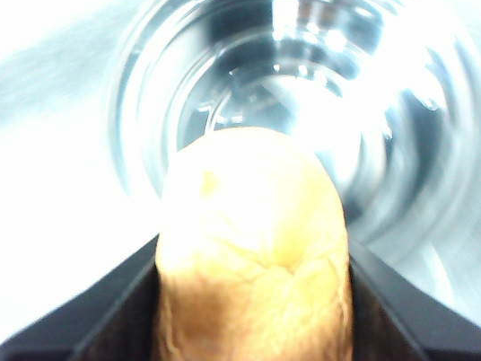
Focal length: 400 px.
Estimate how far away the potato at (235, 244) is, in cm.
9.3
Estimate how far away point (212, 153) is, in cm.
10.1
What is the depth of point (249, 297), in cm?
8.3
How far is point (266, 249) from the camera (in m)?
0.086
